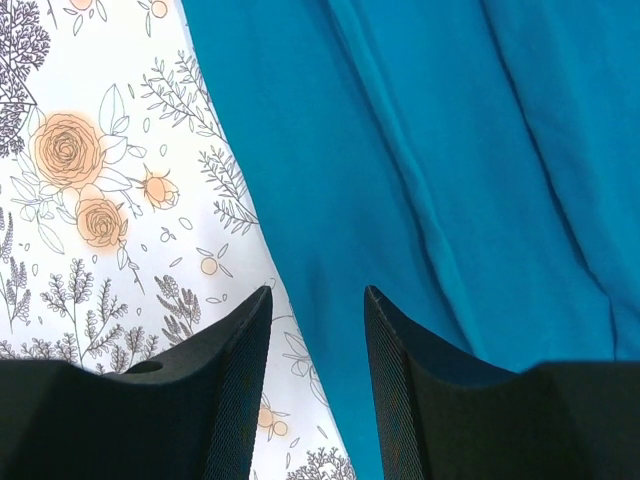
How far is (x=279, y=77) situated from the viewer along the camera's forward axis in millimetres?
191

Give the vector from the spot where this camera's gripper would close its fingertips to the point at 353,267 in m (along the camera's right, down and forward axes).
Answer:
(0.018, -0.008, 0.049)

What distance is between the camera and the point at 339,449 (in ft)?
0.704

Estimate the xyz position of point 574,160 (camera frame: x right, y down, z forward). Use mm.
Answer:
(116, -39, 178)

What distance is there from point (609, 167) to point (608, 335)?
0.266ft

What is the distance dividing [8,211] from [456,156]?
0.242 meters

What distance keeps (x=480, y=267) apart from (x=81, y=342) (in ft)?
0.724

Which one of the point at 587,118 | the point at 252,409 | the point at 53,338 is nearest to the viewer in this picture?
the point at 252,409

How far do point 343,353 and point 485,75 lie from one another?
152 millimetres

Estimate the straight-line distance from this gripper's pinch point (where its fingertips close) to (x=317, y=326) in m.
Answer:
0.060

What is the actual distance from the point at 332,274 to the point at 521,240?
0.093 m

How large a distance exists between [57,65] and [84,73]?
0.051 ft

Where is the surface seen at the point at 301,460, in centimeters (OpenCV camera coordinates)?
(-1.1, 12.0, 21.8)

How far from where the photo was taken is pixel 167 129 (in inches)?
7.93

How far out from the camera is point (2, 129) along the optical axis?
21.1 cm

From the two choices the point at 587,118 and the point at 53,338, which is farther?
the point at 53,338

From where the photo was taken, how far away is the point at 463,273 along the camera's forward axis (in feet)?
0.636

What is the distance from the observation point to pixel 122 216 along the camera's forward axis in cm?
20.9

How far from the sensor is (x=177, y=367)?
2.93 inches

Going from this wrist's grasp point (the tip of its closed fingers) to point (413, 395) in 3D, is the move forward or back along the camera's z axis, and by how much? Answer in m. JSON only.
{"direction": "back", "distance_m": 0.081}

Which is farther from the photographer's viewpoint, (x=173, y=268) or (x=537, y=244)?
(x=173, y=268)

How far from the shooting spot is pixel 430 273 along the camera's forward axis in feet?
0.644

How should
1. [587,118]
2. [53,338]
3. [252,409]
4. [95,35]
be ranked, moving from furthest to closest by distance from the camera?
1. [53,338]
2. [95,35]
3. [587,118]
4. [252,409]

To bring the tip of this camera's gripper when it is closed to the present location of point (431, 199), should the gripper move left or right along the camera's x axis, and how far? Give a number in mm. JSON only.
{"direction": "right", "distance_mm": 55}

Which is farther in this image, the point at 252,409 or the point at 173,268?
the point at 173,268

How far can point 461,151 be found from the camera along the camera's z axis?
18.7 centimetres

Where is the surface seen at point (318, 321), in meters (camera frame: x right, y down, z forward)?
(-0.001, 0.040, 0.204)
